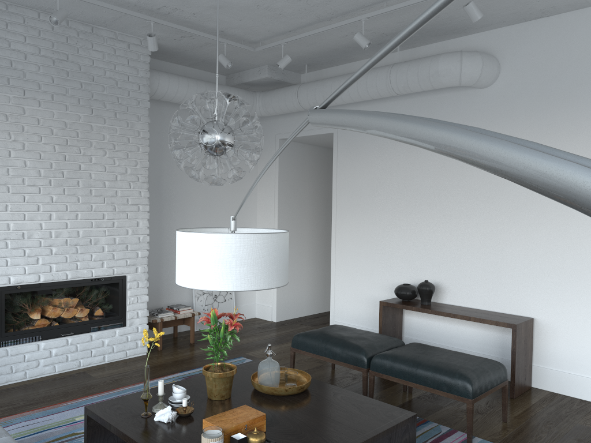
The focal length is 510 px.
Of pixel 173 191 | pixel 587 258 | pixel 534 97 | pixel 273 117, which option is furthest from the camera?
pixel 273 117

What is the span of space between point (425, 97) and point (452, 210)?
1198 mm

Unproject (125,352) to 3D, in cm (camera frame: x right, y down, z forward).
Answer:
(-170, 131, 511)

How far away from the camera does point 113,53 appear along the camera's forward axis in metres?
4.92

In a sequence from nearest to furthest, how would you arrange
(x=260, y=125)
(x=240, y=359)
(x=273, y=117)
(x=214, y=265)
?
(x=214, y=265) < (x=260, y=125) < (x=240, y=359) < (x=273, y=117)

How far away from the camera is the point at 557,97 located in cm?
435

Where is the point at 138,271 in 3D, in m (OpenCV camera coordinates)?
(-1.59, 0.51, 5.19)

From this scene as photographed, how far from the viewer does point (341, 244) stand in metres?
6.04

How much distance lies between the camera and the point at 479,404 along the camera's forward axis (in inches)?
161

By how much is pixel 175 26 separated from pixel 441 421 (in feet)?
13.0

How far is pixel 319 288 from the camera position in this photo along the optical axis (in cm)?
745

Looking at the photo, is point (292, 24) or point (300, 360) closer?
point (292, 24)

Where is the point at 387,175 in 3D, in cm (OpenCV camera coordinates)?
(100, -51, 557)

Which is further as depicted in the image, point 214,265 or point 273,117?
point 273,117

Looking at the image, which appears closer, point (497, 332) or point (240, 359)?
point (497, 332)

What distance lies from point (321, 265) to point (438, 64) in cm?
361

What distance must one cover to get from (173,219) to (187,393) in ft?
10.8

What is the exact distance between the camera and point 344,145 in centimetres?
598

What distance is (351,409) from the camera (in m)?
2.93

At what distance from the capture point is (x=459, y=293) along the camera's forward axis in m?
5.00

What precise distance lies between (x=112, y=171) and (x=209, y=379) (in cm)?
270

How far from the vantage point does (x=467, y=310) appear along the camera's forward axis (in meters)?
4.74

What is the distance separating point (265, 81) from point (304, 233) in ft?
7.05
